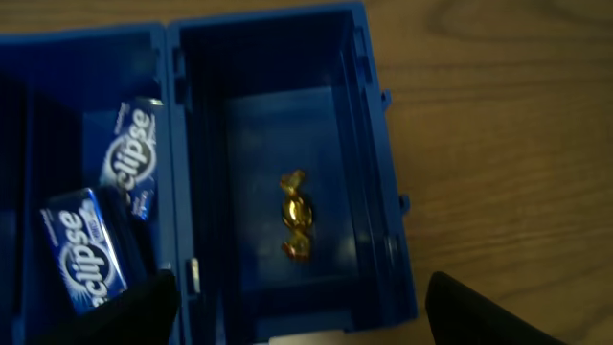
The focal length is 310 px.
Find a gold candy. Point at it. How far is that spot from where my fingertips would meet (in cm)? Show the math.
Where the fingertips would meet: pixel (305, 272), depth ≈ 9.9 cm
Gold candy: pixel (297, 210), depth ≈ 20.5 cm
Forward = object depth - fingertip depth = 20.5 - 9.9 = 10.6 cm
Right of the fingertips ≈ -0.5 cm
Down from the fingertips ≈ -0.8 cm
Straight-line distance = sqrt(forward^2 + right^2 + down^2) = sqrt(10.6^2 + (-0.5)^2 + (-0.8)^2) = 10.6 cm
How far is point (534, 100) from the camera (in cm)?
24.4
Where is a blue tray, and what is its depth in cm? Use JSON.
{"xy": [261, 77], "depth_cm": 20.7}
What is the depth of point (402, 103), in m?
0.239
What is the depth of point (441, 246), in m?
0.220
